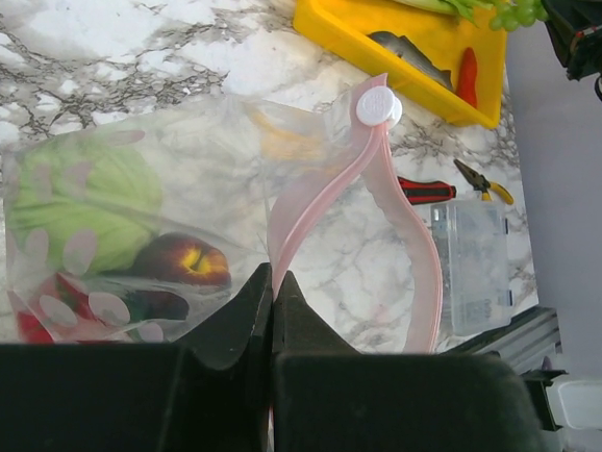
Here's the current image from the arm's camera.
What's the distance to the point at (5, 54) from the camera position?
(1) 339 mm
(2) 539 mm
(1) 339 mm
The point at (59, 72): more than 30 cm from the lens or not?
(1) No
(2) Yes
(2) Yes
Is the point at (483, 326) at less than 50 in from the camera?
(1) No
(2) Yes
(2) Yes
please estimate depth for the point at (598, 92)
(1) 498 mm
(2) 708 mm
(1) 498 mm
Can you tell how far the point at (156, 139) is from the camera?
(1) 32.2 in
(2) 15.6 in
(2) 15.6 in
